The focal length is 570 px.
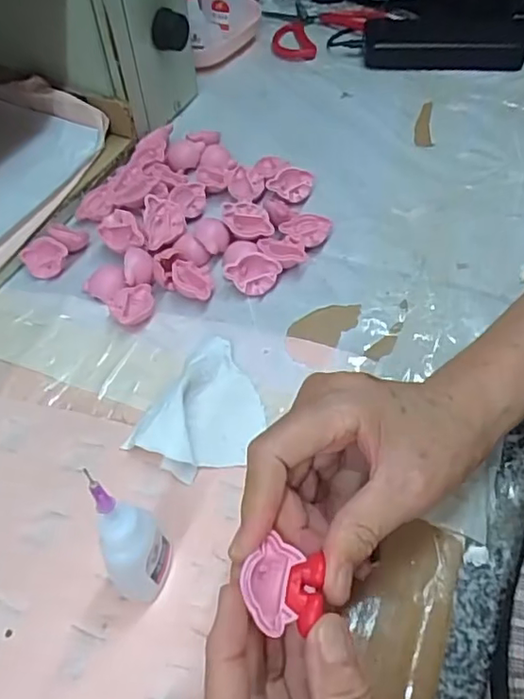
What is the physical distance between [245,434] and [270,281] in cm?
11.4

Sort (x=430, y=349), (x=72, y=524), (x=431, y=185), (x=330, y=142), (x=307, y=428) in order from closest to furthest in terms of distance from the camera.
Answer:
(x=307, y=428), (x=72, y=524), (x=430, y=349), (x=431, y=185), (x=330, y=142)

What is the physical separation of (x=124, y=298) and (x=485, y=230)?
0.267 metres

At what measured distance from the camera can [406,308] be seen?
38.1 centimetres

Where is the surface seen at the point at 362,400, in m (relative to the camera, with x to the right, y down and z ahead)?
(0.042, 0.021, 0.238)

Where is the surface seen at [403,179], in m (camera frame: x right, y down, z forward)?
(0.114, -0.137, 0.458)

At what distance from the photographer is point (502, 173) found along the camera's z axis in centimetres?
46.8

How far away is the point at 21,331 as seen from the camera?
38.6 cm

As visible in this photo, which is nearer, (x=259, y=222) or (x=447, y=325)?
(x=447, y=325)

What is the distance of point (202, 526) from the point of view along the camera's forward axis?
299 mm

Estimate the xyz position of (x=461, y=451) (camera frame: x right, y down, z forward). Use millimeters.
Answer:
(87, 44, 252)

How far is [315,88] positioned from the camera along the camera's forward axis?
1.847ft

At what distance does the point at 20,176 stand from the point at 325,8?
0.458 meters

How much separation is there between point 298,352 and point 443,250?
0.138 meters

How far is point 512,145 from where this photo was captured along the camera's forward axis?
48.8 cm

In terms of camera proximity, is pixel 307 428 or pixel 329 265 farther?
pixel 329 265

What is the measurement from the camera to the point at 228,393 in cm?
34.2

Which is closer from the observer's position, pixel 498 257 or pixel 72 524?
pixel 72 524

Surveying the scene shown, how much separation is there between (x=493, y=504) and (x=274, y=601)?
0.142m

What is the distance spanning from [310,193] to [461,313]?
0.154 meters

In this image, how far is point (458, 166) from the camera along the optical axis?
469mm

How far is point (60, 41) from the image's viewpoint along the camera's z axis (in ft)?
1.499

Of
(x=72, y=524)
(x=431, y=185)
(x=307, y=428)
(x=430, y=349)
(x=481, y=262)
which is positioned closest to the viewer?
(x=307, y=428)
